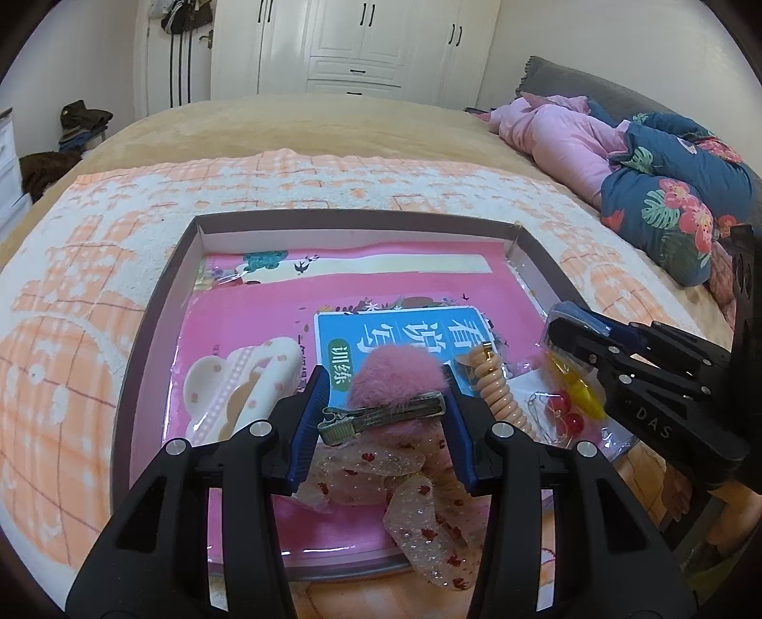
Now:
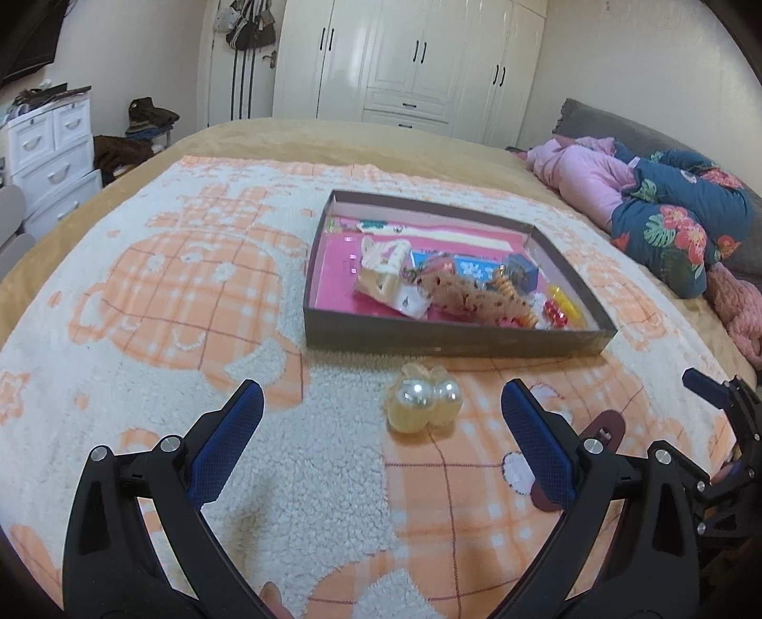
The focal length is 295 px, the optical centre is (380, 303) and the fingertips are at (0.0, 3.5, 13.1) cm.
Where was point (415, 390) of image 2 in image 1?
out of view
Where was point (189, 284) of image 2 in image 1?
[34, 425]
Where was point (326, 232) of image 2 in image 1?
[190, 293]
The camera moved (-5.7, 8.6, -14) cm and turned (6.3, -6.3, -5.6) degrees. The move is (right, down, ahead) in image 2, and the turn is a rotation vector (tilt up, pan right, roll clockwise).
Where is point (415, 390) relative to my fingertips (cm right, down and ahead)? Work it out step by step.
Match in image 1: out of view, so can't triangulate
Depth ≈ 15.8 cm
Right of the camera ≈ 2.0 cm
Down from the camera ≈ 4.8 cm
From the fingertips = (right, down, depth) − fingertips = (2.0, 4.8, 15.8) − (0.0, 3.5, 13.1) = (2.0, 1.3, 2.7) cm
Between the fingers? no
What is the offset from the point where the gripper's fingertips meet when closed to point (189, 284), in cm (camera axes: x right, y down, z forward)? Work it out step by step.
Match in image 1: (34, 425)
Lens distortion: too large to triangulate
Depth ≈ 22.8 cm
Right of the camera ≈ -17.5 cm
Down from the camera ≈ -1.8 cm
From the fingertips = (right, down, depth) − fingertips = (-17.5, -1.8, 22.8) − (0.0, 3.5, 13.1) = (-17.5, -5.3, 9.7) cm
Between the fingers? no
